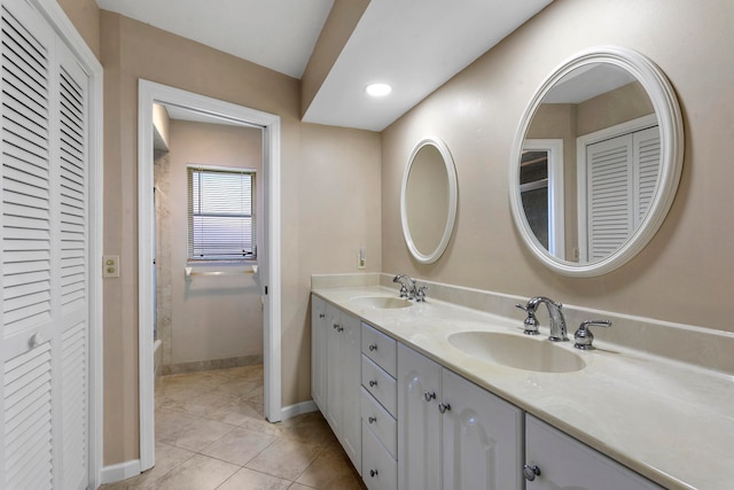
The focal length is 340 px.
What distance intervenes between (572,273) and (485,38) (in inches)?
41.7

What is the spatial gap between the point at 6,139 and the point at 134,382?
1.30m

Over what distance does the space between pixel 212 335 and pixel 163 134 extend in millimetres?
1881

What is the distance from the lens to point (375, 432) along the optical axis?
1.47m

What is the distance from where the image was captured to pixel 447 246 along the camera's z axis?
1.90 meters

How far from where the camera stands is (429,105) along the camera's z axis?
204cm

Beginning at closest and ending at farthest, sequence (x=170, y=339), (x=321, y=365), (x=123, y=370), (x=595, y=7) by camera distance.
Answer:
1. (x=595, y=7)
2. (x=123, y=370)
3. (x=321, y=365)
4. (x=170, y=339)

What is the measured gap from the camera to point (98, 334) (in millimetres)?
1701

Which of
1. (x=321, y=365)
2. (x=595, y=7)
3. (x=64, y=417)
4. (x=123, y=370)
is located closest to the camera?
(x=595, y=7)

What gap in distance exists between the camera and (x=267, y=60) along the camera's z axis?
7.24 feet

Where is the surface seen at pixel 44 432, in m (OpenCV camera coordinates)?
(-1.20, 0.69, 1.26)

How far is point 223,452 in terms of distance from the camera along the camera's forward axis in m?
1.99

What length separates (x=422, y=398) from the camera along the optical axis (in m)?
1.13

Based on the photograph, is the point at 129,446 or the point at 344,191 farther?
the point at 344,191

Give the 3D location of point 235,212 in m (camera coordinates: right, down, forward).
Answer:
(-1.34, -0.33, 3.46)

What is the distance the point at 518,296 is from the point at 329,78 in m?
1.45

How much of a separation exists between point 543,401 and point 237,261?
3215 mm

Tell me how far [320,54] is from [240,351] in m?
2.80

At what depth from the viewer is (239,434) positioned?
2184 millimetres

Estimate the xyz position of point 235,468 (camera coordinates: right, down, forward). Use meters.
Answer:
(-0.71, 1.21, 1.85)

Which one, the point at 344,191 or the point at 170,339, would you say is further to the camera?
the point at 170,339

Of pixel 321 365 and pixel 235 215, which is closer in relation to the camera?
pixel 321 365

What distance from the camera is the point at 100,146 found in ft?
5.62
